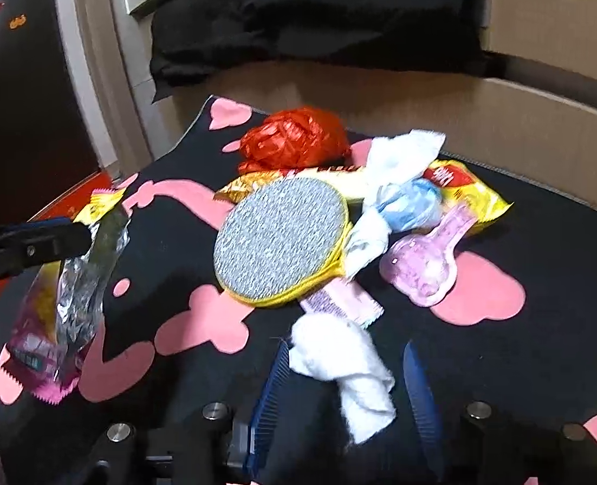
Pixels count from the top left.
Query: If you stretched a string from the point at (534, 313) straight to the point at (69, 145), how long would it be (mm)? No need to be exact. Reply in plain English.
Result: Approximately 2391 millimetres.
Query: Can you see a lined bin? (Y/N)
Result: N.
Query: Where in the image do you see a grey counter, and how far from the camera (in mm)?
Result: I can't find the grey counter in this picture.
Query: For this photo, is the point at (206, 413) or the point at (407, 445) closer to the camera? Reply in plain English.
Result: The nearer one is the point at (206, 413).
